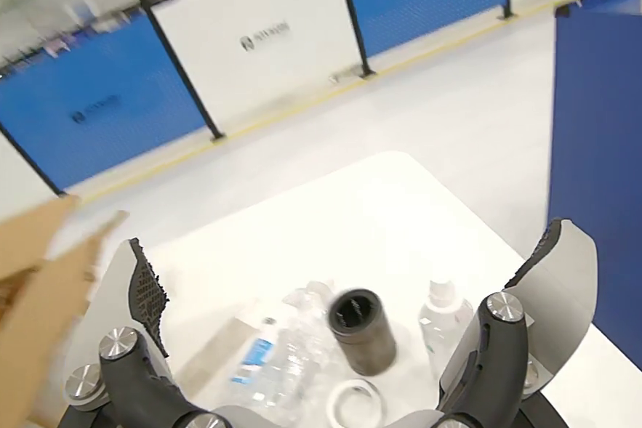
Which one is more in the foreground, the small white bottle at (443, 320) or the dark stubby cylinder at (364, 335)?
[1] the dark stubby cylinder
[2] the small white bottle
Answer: [2] the small white bottle
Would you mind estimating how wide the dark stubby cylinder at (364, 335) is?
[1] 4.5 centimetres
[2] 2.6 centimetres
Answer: [1] 4.5 centimetres
